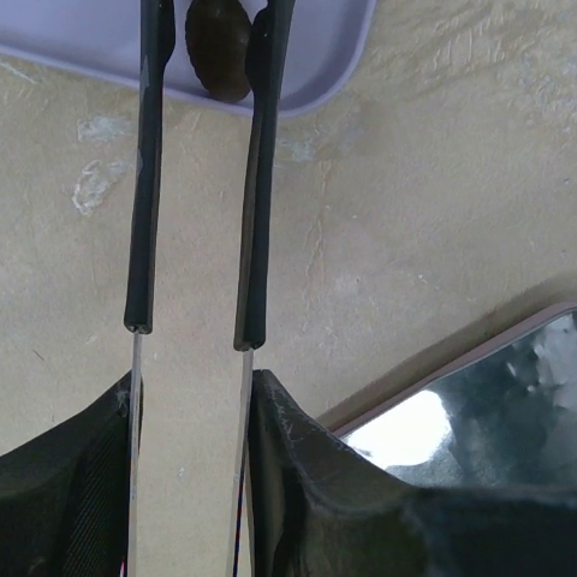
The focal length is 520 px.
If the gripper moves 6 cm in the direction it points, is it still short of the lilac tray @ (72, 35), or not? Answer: Yes.
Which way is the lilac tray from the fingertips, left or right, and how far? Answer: 5.0 cm left.
